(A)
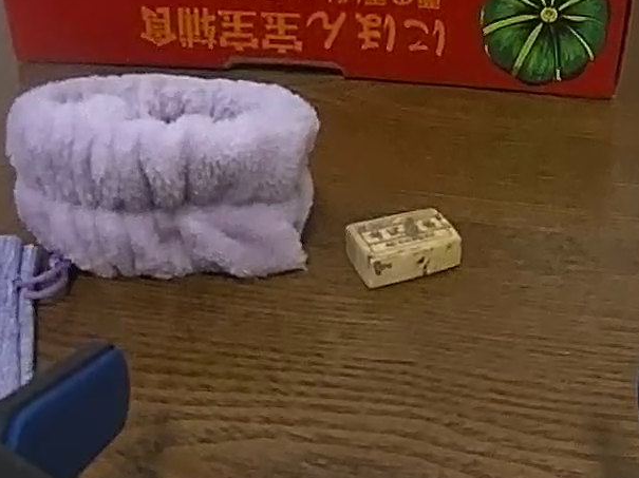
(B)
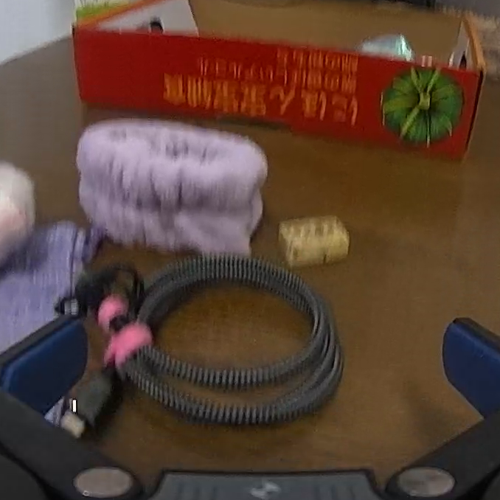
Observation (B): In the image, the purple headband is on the left.
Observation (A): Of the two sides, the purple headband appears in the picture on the left.
